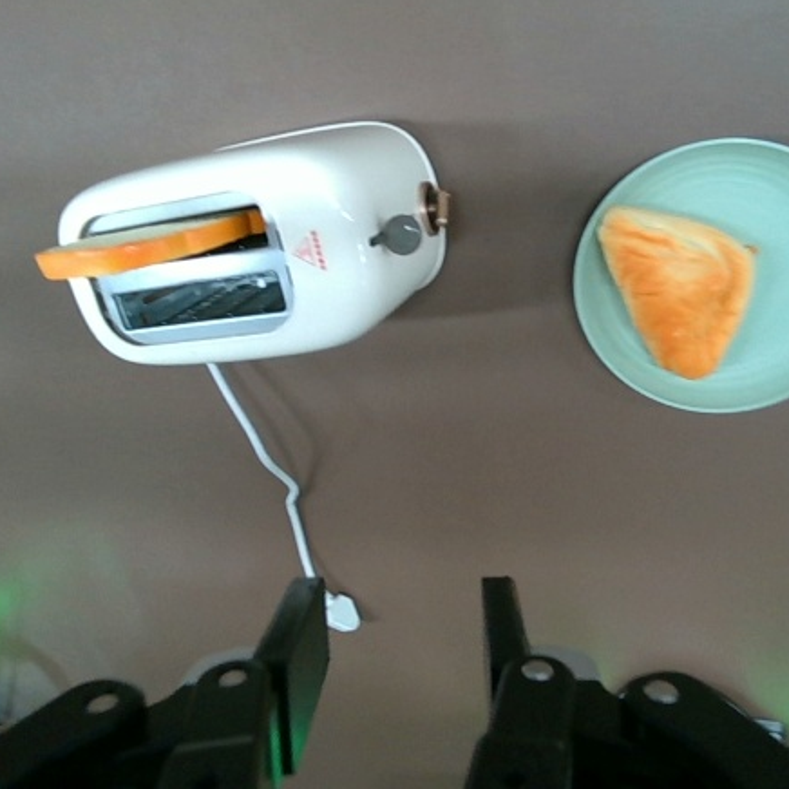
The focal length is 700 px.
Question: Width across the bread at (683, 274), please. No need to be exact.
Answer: approximately 10 cm

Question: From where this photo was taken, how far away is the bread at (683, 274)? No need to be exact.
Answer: approximately 47 cm

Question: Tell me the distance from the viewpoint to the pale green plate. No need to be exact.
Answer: approximately 47 cm

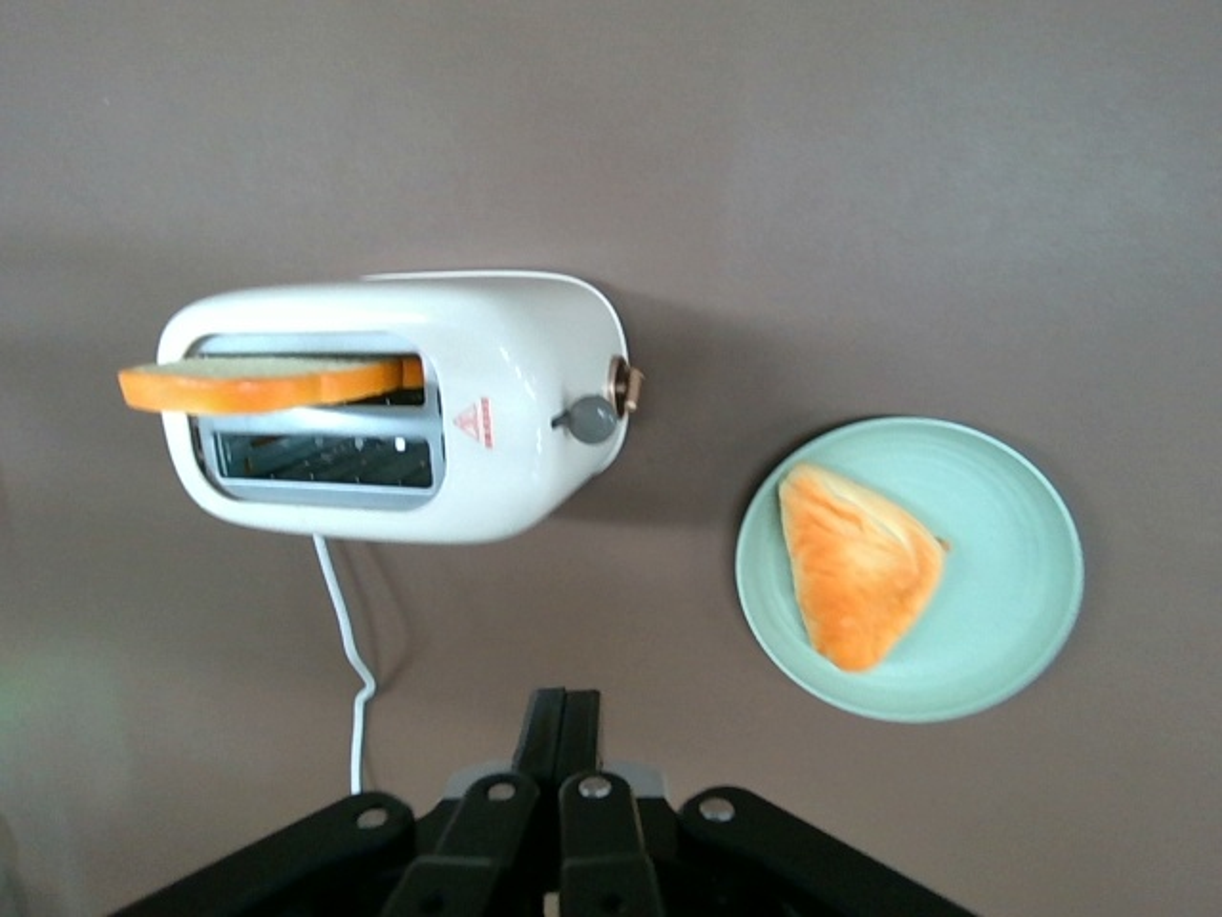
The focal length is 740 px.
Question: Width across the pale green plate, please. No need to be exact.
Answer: approximately 20 cm

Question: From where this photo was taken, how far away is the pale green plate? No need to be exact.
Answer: approximately 46 cm

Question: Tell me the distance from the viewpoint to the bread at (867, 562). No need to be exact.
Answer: approximately 43 cm

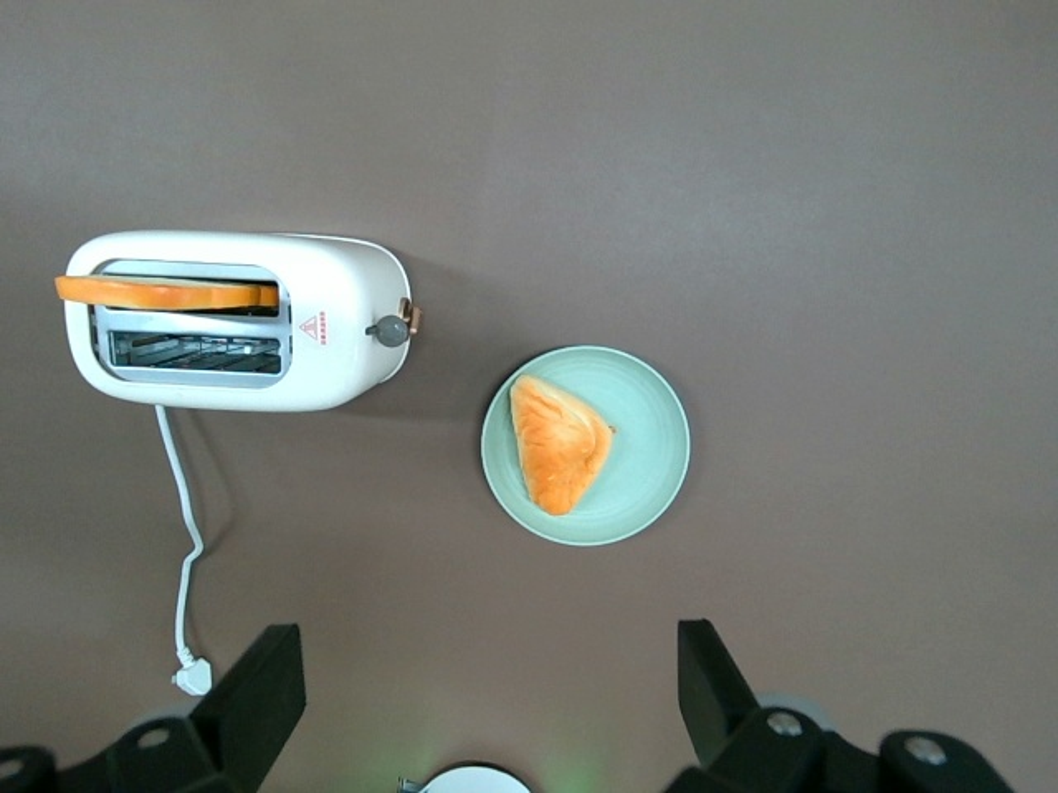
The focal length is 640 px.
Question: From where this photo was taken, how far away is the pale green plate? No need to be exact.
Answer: approximately 63 cm

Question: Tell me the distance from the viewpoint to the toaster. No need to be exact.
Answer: approximately 45 cm

